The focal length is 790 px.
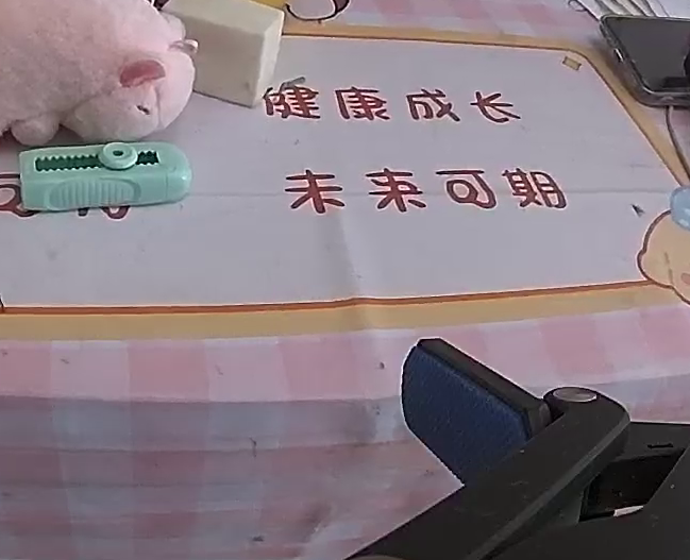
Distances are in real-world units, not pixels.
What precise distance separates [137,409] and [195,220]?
0.291ft

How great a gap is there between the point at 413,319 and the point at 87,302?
11.9cm

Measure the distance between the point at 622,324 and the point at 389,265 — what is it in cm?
10.3

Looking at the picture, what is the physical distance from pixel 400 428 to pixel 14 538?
0.16 metres

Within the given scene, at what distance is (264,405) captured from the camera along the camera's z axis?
25.9 cm

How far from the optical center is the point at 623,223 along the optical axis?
0.36 m

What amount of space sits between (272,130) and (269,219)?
0.195 feet

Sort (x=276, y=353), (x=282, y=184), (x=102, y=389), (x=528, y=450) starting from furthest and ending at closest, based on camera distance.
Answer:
(x=282, y=184), (x=276, y=353), (x=102, y=389), (x=528, y=450)

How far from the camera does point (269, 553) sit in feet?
0.99

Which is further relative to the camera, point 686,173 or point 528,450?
point 686,173

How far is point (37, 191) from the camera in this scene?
283 mm

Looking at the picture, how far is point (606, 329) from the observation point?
315 mm

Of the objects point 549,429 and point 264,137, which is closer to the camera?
point 549,429

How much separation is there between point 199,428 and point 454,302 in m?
0.11

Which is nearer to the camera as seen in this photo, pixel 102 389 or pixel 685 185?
pixel 102 389

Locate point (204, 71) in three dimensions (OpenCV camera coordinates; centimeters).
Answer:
(-6.4, -9.7, 35.6)

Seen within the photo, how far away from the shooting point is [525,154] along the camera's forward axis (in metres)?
0.38

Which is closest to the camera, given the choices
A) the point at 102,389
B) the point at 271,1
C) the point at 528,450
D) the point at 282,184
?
the point at 528,450

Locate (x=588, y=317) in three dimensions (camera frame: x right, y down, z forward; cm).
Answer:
(10.1, 1.7, 31.7)

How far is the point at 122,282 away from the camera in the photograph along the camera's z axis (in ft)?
0.91

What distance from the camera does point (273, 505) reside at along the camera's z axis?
0.28 metres

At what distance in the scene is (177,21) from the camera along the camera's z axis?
12.27 inches

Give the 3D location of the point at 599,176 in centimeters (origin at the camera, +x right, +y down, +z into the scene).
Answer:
(12.9, -4.7, 38.3)
